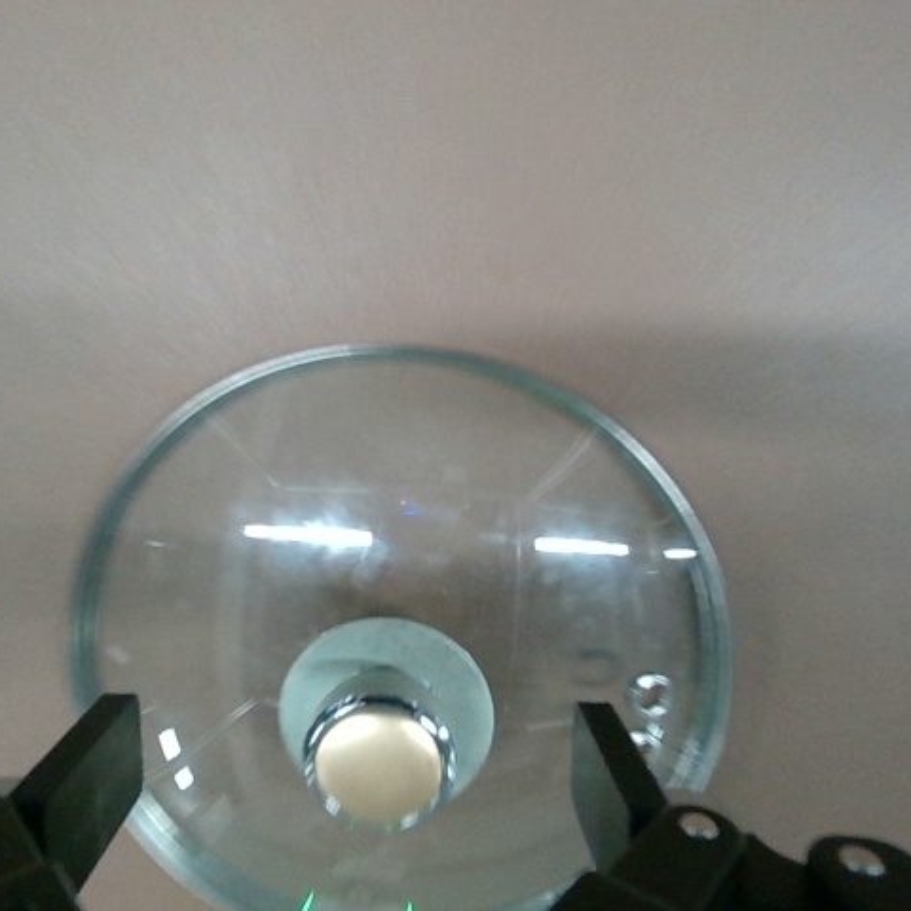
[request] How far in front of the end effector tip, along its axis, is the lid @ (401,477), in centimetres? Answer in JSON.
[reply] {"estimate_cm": 9.9}
